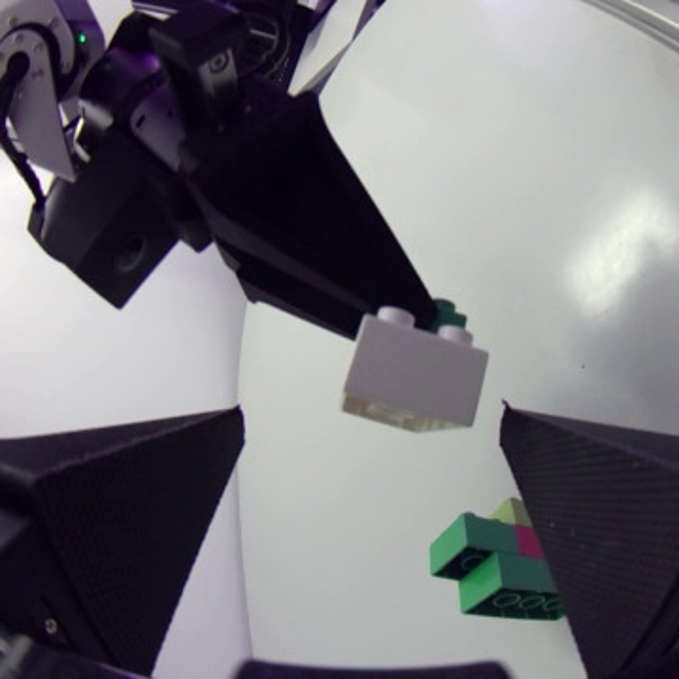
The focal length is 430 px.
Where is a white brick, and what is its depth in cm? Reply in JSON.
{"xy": [417, 374], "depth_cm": 9.5}
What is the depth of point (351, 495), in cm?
38.1
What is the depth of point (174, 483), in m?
0.073
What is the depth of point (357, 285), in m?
0.123
